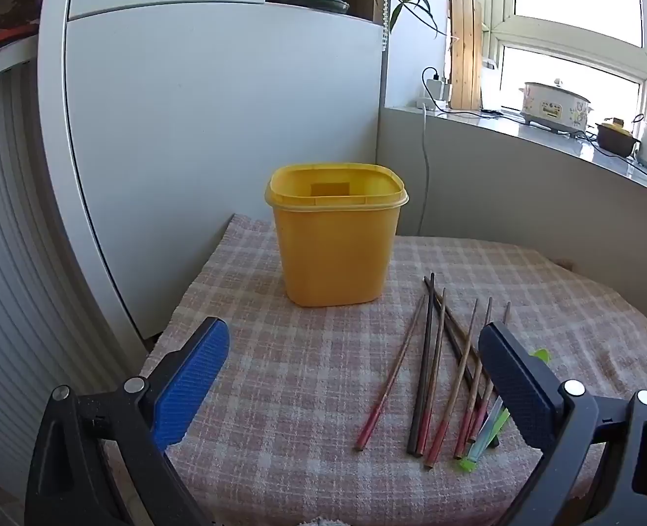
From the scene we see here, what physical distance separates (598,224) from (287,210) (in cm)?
53.0

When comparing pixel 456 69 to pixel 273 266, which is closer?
pixel 273 266

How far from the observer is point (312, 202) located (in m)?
0.268

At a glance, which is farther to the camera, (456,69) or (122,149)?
(456,69)

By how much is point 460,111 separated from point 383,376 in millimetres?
811

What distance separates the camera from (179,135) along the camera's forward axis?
0.374 meters

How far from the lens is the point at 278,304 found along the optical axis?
358 mm

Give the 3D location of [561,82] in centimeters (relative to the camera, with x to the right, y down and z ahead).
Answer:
(80.6, -60.4, 64.9)

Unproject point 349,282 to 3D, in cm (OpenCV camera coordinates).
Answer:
(2.8, 2.2, 33.3)

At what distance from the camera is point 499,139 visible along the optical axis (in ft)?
1.511

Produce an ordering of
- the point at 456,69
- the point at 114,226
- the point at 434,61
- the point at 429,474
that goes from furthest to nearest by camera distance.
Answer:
the point at 456,69
the point at 434,61
the point at 114,226
the point at 429,474

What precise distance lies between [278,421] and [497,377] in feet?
0.669

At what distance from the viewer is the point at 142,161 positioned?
351 millimetres

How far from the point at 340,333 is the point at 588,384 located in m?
0.297

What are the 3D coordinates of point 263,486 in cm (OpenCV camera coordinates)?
(-5.0, 17.2, 18.2)

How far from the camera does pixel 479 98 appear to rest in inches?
35.11

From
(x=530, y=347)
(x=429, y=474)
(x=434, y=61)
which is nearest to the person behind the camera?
(x=429, y=474)

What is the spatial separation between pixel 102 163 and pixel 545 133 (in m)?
0.973

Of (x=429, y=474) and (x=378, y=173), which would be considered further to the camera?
(x=378, y=173)

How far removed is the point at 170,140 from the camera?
1.206 ft

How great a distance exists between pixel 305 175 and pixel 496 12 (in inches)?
47.80

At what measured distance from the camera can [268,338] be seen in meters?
0.314

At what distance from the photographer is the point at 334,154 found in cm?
60.1
